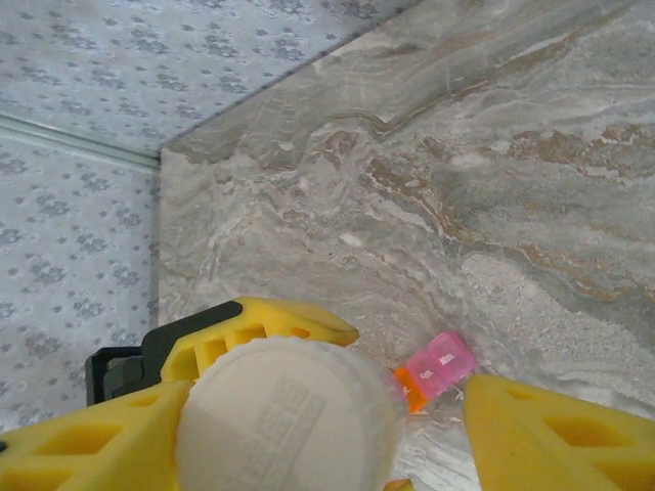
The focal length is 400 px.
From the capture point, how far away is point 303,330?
0.12m

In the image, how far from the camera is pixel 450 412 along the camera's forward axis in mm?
378

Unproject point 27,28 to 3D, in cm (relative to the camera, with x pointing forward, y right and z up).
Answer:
(46.6, -35.4, 25.6)

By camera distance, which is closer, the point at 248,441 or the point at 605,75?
the point at 248,441

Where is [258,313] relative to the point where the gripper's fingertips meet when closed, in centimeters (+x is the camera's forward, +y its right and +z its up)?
(3.5, -2.4, 1.4)

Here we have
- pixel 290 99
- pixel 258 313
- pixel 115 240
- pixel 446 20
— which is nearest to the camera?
pixel 258 313

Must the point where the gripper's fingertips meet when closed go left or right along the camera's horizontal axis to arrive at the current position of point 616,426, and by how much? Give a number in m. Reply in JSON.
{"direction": "right", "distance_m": 0.047}

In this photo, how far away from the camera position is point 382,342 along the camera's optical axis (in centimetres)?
43.3

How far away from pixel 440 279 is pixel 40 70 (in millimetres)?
591

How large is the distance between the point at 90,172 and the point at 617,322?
0.82m

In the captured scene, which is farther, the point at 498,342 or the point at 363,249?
the point at 363,249

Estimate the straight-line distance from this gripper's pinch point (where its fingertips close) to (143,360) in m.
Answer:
0.08

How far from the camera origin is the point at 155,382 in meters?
0.13

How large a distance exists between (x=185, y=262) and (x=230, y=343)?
59.7 cm

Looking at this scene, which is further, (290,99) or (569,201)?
(290,99)

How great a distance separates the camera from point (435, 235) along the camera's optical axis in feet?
1.33

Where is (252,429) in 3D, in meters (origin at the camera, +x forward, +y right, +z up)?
(0.077, -0.015, -0.036)

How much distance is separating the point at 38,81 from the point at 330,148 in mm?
434

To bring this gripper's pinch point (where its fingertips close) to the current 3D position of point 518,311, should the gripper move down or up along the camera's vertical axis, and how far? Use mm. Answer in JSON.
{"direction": "down", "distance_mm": 22}

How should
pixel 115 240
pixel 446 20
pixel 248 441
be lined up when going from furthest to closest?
pixel 115 240, pixel 446 20, pixel 248 441

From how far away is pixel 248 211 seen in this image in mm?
597

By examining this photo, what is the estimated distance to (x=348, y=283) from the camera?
468mm

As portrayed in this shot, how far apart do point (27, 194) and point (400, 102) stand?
2.026 feet

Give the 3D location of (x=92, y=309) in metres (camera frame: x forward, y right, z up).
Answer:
(0.705, -0.420, -0.113)

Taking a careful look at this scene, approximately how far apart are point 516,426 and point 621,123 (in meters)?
0.34

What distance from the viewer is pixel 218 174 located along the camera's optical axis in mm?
653

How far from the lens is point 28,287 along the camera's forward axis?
63.4 centimetres
